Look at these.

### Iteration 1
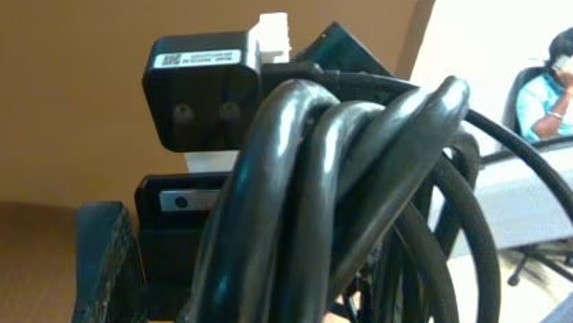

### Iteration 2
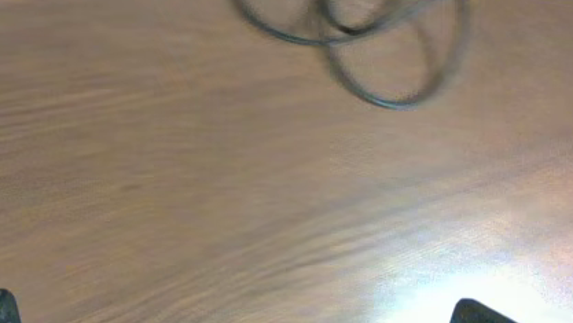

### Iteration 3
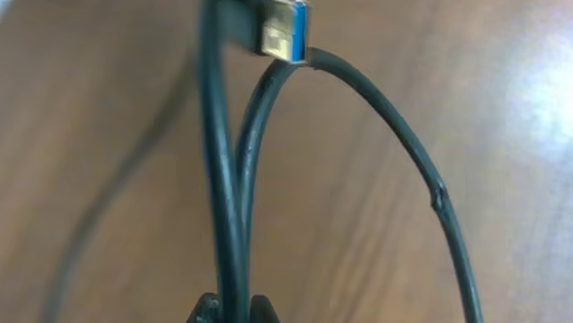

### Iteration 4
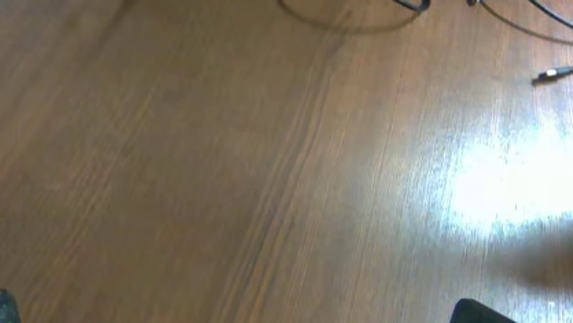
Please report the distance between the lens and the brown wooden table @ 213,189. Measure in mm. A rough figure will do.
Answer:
422
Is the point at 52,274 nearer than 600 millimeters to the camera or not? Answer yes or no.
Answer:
yes
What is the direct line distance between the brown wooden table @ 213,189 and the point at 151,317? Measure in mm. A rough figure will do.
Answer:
128
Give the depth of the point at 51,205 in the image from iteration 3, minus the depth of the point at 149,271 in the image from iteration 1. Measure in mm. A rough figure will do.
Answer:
149
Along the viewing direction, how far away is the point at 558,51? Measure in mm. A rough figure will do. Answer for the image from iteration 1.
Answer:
2562
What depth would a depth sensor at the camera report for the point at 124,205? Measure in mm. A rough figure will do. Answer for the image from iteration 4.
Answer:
403
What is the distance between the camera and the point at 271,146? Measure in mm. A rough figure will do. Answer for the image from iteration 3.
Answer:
364
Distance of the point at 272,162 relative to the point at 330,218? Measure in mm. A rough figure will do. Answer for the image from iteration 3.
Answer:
63
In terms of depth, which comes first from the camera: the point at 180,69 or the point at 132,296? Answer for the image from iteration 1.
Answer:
point at 180,69
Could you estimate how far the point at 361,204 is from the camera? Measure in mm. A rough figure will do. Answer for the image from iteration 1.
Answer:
77
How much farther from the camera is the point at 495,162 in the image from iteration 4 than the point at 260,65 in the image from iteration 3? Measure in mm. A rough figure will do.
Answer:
85
